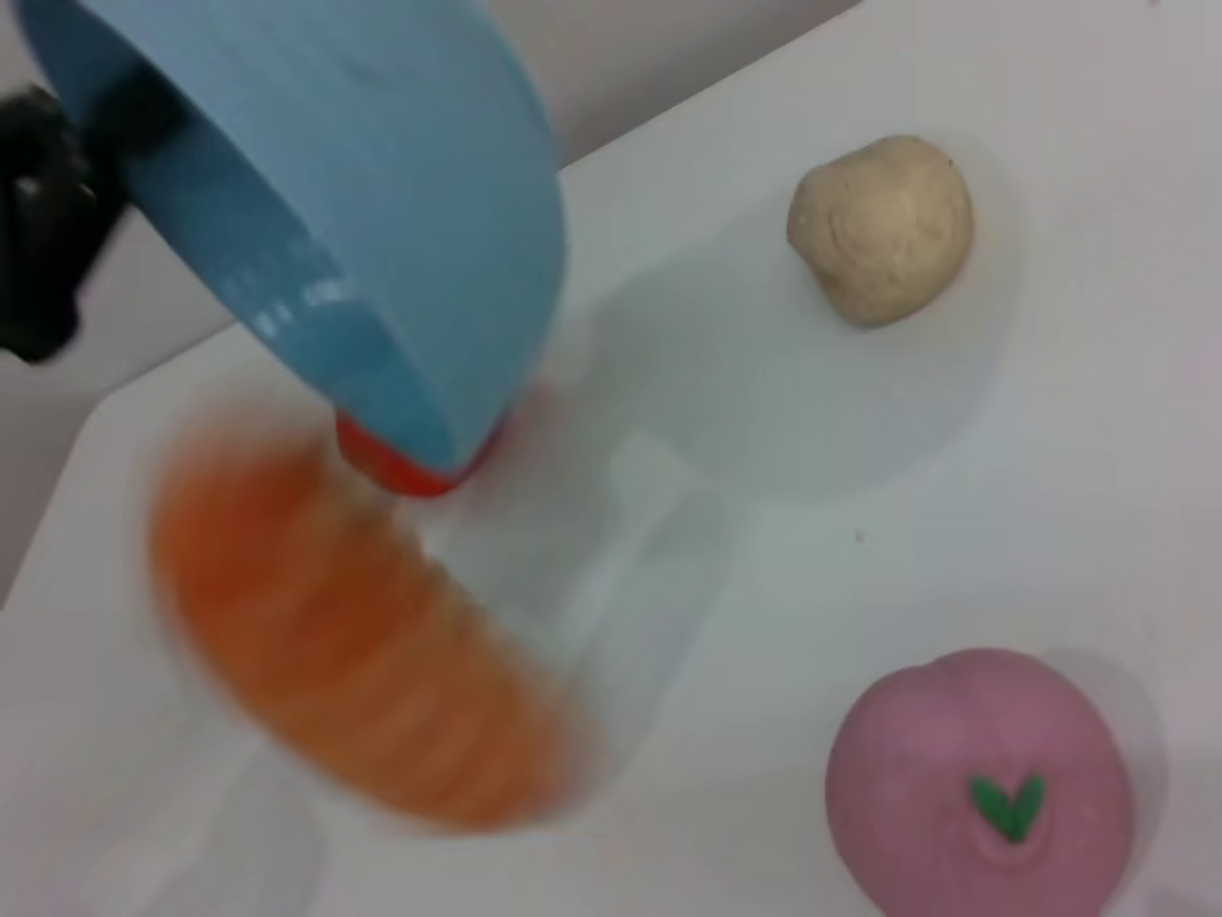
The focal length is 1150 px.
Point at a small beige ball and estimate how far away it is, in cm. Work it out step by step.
Location: (879, 228)
Edges: (813, 274), (960, 176)
Size in pixels = sqrt((960 - 813)^2 + (274 - 176)^2) = 177 px
Physical size: about 5.4 cm
Distance from the camera = focal length * physical size / size in pixels = 1150 * 5.4 / 177 = 35.1 cm
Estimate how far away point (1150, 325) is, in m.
0.315
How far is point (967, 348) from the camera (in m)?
0.353
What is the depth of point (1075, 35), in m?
0.388
